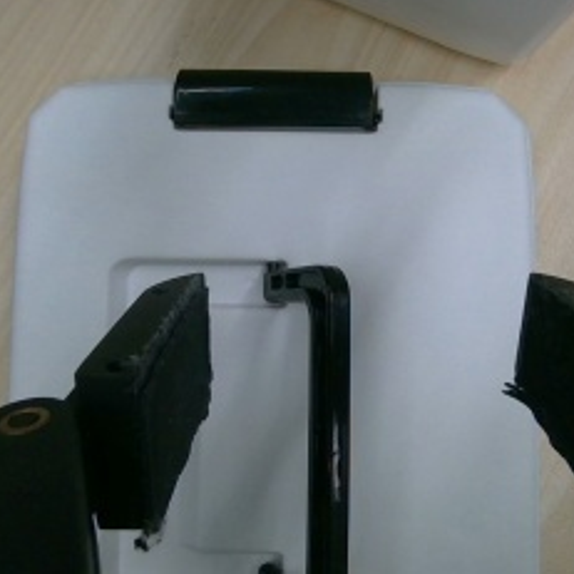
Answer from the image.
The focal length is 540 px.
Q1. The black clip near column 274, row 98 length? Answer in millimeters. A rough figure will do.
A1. 69 mm

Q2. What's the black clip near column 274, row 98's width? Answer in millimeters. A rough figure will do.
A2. 20 mm

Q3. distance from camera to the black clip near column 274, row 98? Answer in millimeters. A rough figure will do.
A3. 181 mm

